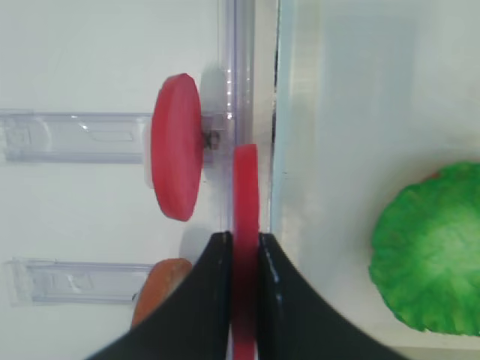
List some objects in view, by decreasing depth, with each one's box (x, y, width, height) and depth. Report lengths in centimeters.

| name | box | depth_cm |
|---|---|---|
| green toy lettuce | [369, 162, 111, 174] | 23.7 |
| brown toy food | [131, 259, 61, 68] | 21.5 |

